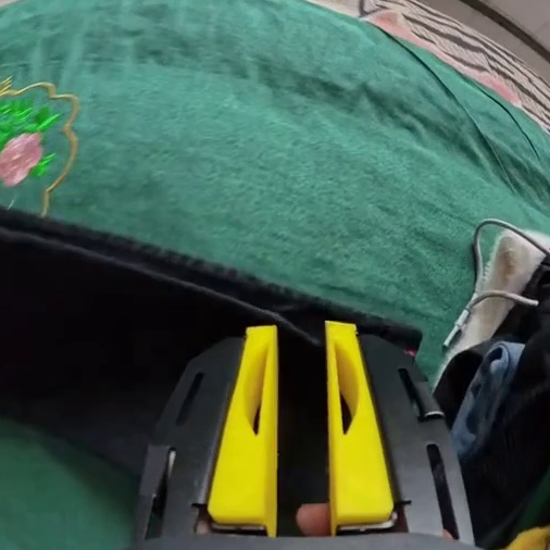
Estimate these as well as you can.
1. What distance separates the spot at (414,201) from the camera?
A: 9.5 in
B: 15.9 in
B
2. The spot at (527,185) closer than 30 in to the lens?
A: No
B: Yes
B
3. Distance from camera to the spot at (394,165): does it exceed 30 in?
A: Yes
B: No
B
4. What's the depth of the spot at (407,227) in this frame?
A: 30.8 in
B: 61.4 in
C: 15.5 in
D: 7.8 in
C
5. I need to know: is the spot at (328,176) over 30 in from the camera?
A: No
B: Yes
A
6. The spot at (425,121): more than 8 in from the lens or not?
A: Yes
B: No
A
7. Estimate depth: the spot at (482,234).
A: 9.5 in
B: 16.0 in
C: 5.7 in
B
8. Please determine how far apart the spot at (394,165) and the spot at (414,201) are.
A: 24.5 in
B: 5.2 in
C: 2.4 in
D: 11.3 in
C
